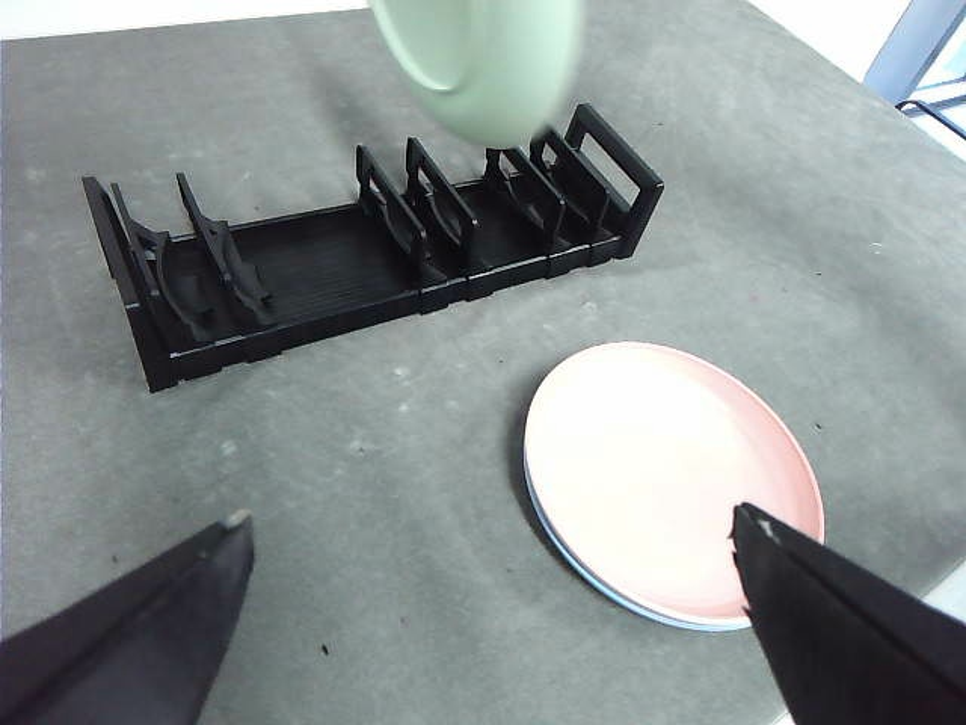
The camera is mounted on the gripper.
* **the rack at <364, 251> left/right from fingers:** 10 centimetres to the left
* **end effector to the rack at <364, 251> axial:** 43 centimetres
